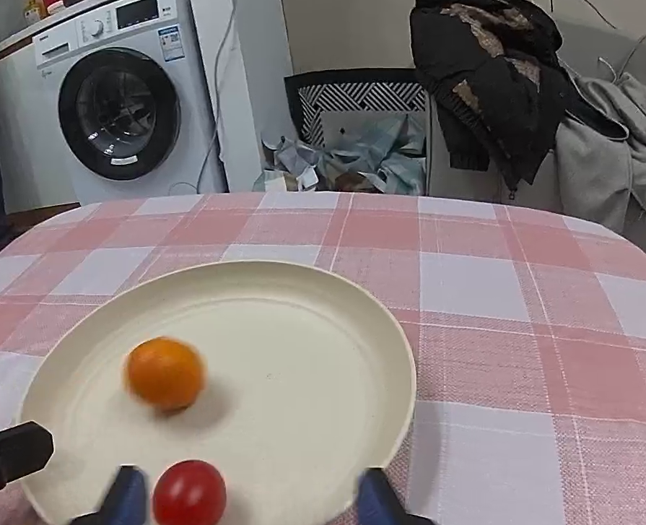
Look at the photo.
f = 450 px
quick check: the spot at (0, 167) or the spot at (615, 199) closer to cam? Answer in a sentence.
That's the spot at (615, 199).
How long would a straight line from the spot at (615, 199) to the spot at (375, 153) be? Tell me briefly.
About 3 feet, straight-line.
Which is further off, the spot at (15, 465) or the spot at (375, 153)? Answer in a sentence.
My answer is the spot at (375, 153).
what depth is the spot at (502, 58) at
Tell me briefly.
Around 3 feet.
Guess how far the spot at (402, 35) is from the lens. Answer in a sentence.
The depth is 5 feet.
